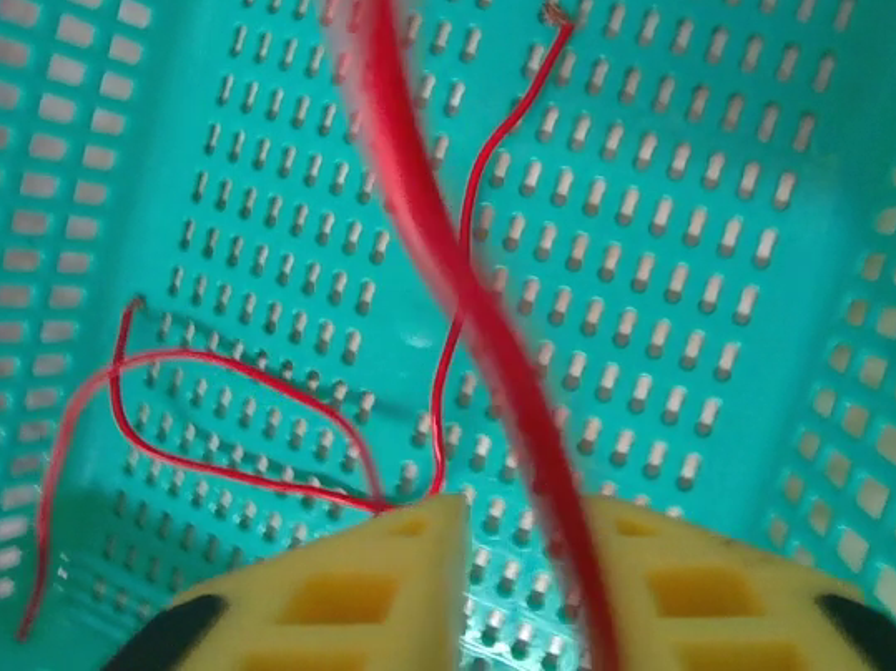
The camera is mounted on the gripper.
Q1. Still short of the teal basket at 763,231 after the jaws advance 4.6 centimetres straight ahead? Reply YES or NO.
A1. YES

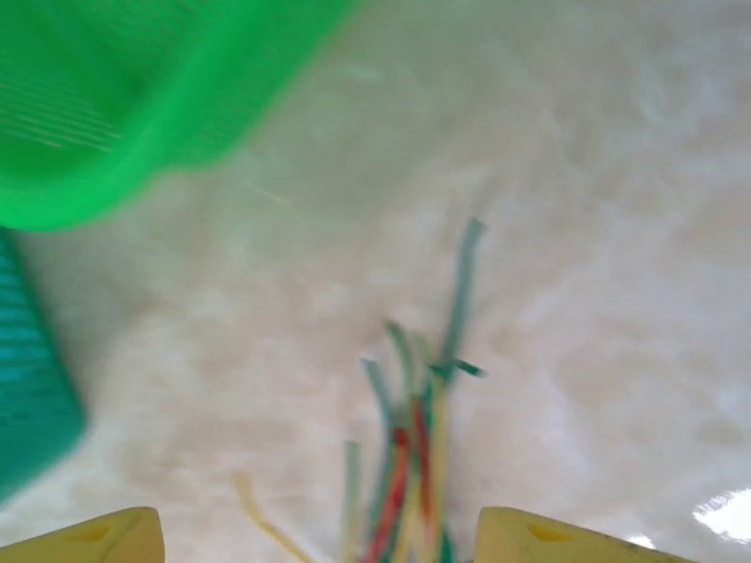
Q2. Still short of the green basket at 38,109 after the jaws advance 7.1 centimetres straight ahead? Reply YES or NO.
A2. YES

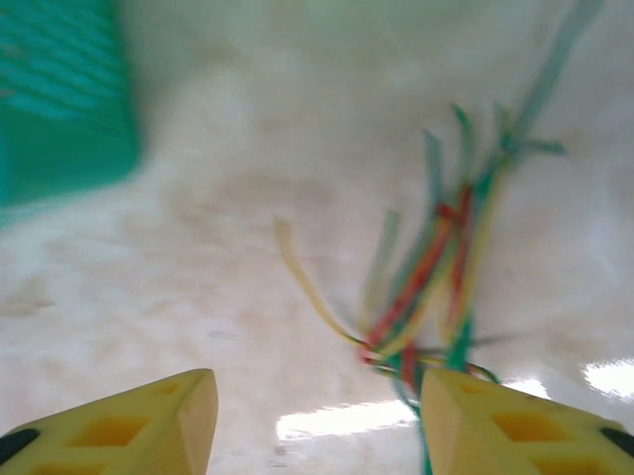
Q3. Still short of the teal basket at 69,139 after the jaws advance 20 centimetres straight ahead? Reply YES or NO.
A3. NO

